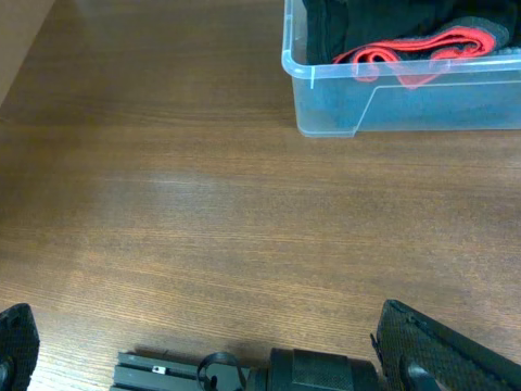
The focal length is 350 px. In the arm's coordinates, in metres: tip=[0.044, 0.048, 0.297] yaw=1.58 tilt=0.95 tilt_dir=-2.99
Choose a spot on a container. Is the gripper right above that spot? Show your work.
Container: at (448, 103)
Where the gripper would land: (265, 364)
Gap right in the picture: about 0.220 m
Gap up in the picture: about 0.258 m
Picture right, in the arm's axes = (cos(yaw), sin(yaw)) = (cos(1.58), sin(1.58)) = (-0.009, 1.000)
Picture up, in the arm's axes = (-sin(yaw), cos(yaw)) = (-1.000, -0.009)
Move = gap right * picture right + gap up * picture up = 0.220 * (-0.009, 1.000) + 0.258 * (-1.000, -0.009) = (-0.260, 0.218) m
Target = tip + move = (0.044, 0.048) + (-0.260, 0.218) = (-0.216, 0.266) m
Length of the move = sqrt((-0.260)^2 + 0.218^2) = 0.339 m
Lined up (within 0.02 m)? 0.339 >= 0.02, so no
